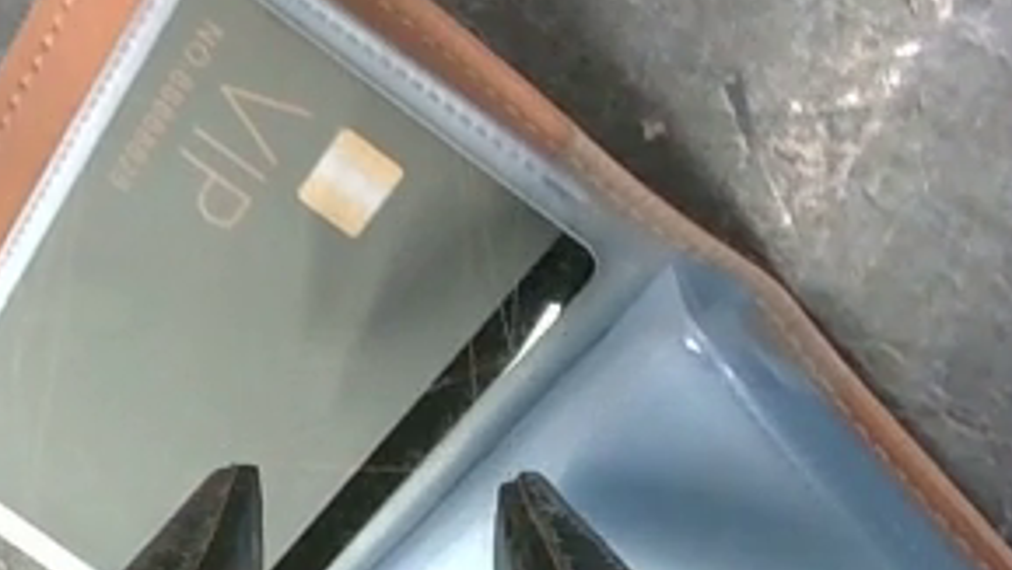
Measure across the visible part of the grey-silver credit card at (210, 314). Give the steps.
Real size ≈ 5.3 cm
Edge pixels: (63, 201), (410, 467)
Apparent size = √((410 − 63)² + (467 − 201)²) = 437 px
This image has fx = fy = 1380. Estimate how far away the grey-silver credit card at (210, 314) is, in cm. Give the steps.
Distance from the camera = focal length × real size / apparent size = 1380 × 5.3 / 437 = 16.7 cm
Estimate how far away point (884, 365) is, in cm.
14.8
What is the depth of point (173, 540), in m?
0.121
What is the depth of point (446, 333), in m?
0.158
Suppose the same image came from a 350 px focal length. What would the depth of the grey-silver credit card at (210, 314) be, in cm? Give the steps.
Distance from the camera = focal length × real size / apparent size = 350 × 5.3 / 437 = 4.2 cm
